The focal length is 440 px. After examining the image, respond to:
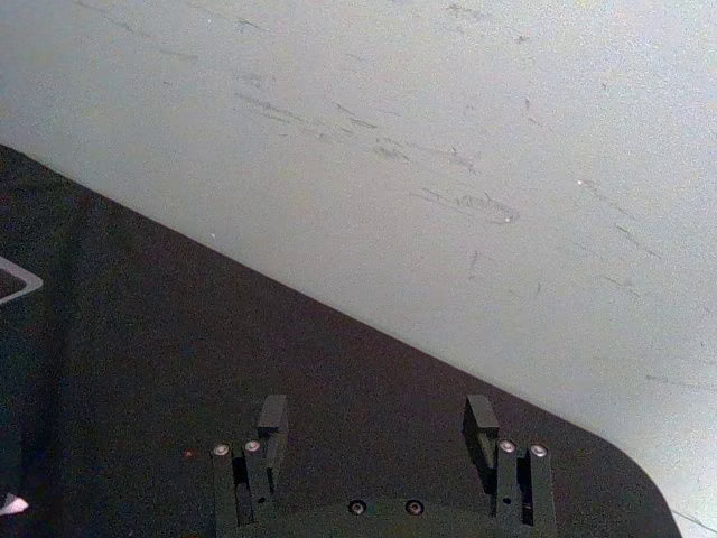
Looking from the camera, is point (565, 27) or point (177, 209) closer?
point (565, 27)

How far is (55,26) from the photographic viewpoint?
0.44m

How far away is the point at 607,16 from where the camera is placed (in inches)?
12.25

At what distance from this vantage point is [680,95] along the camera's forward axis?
0.32 metres

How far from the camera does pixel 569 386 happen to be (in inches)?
16.70

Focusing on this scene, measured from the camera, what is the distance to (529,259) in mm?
391

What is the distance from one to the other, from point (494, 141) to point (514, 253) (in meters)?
0.10

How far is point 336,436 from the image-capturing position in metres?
0.32

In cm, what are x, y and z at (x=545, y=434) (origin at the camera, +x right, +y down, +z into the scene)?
(17.2, 15.0, 39.8)

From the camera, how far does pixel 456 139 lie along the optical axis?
14.60 inches

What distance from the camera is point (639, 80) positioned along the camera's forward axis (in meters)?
0.32

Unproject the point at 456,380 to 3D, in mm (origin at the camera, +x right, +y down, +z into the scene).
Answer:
(96, 106, 420)

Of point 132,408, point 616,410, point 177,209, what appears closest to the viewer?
point 132,408

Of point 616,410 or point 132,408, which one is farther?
point 616,410

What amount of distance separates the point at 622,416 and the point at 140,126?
558 millimetres

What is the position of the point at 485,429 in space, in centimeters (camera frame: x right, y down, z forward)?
(4.3, 5.3, 14.5)

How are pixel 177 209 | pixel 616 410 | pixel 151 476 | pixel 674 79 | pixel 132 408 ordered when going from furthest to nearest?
pixel 177 209, pixel 616 410, pixel 674 79, pixel 132 408, pixel 151 476

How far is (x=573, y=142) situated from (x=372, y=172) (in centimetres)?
16.6

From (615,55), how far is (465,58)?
0.11 m

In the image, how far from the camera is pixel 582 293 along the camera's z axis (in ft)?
1.27

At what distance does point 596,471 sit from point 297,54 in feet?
1.47

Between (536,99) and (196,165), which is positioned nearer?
(536,99)

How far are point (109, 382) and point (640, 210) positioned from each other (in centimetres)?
41.3
